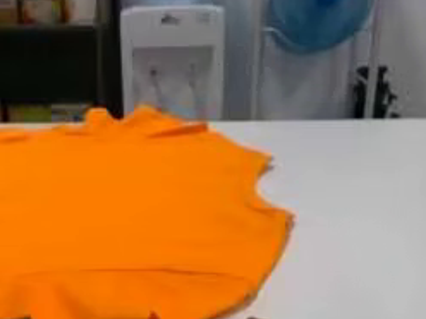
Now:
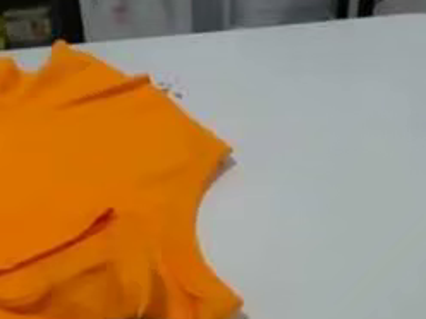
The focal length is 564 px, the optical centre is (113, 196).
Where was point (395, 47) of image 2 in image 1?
[413, 140]
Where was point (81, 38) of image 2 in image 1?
hidden
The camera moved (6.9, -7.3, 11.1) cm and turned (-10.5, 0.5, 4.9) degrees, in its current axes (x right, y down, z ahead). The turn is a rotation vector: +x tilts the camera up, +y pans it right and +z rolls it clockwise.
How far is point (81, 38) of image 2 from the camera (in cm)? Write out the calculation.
Match in image 1: hidden, so can't triangulate
Depth by eye ≈ 181.0 cm
